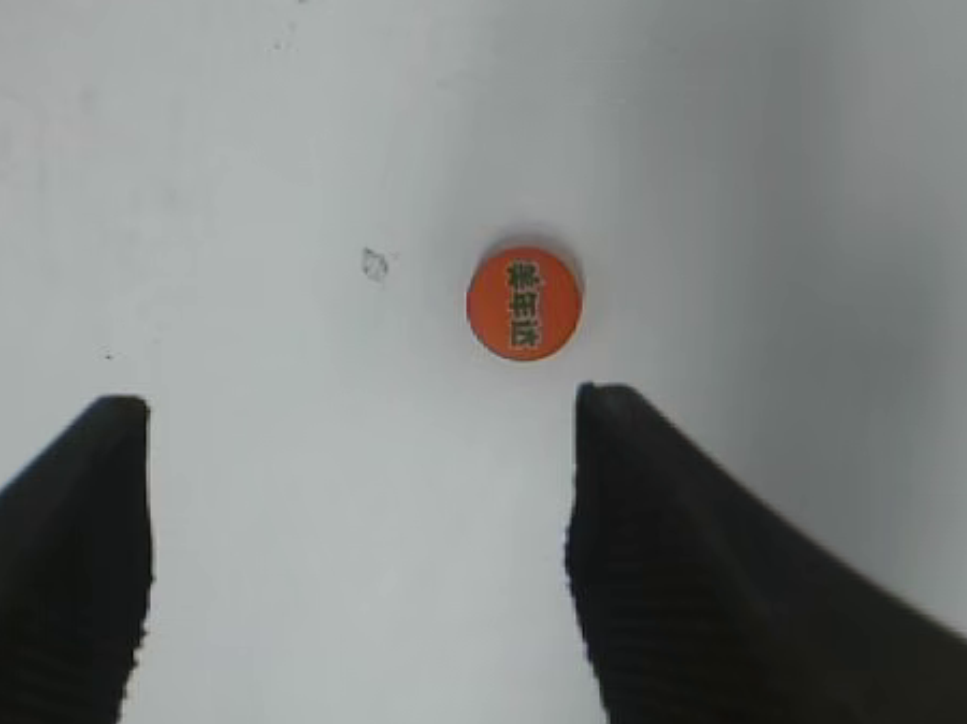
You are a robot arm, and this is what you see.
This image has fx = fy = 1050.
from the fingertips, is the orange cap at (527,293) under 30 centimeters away Yes
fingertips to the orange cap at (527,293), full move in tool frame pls Right 4.3 centimeters, down 4.3 centimeters, forward 13.1 centimeters
